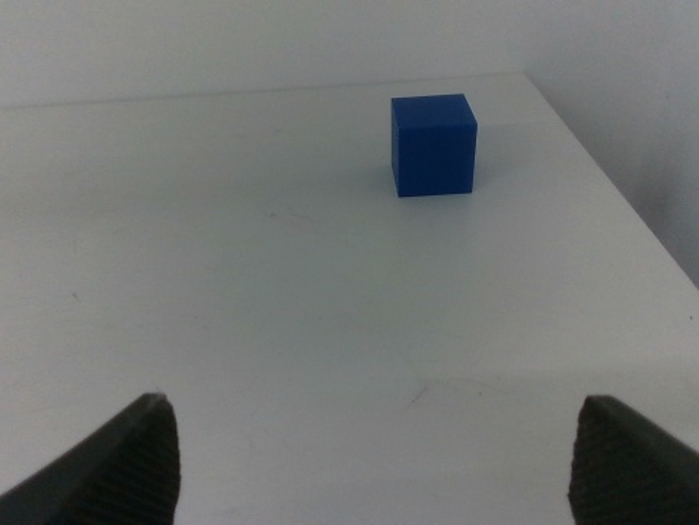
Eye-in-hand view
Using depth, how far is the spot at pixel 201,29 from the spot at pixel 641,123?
Approximately 0.437 m.
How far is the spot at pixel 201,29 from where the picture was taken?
Depth: 0.593 m.
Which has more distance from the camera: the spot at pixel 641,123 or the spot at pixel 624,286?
My answer is the spot at pixel 641,123.
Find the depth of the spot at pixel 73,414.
It's roughly 0.301 m from the lens.
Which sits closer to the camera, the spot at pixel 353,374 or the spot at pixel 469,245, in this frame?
It's the spot at pixel 353,374.
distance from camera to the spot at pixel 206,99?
0.614 m.
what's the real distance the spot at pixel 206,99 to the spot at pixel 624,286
The distance is about 0.414 m.
